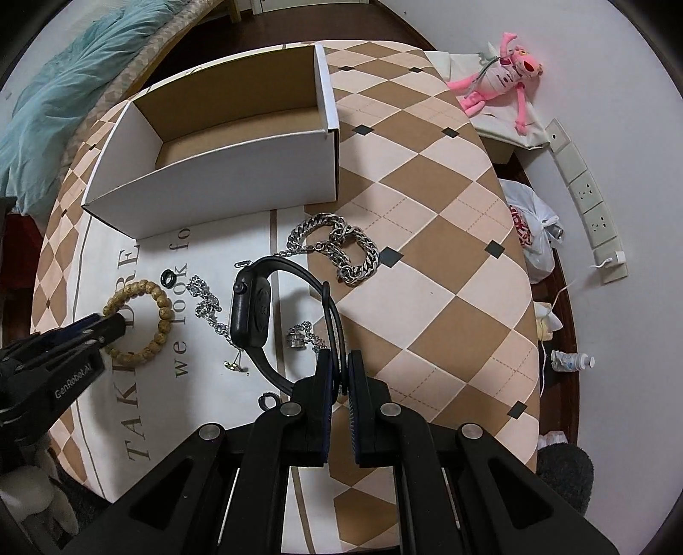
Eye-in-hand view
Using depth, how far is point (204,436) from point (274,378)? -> 64 mm.
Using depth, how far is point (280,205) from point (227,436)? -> 150 mm.
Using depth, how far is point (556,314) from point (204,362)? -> 817 mm.
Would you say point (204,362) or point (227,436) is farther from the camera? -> Point (204,362).
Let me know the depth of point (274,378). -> 124 mm.
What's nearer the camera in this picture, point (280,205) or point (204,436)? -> Point (204,436).
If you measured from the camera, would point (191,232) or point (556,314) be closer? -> Point (191,232).
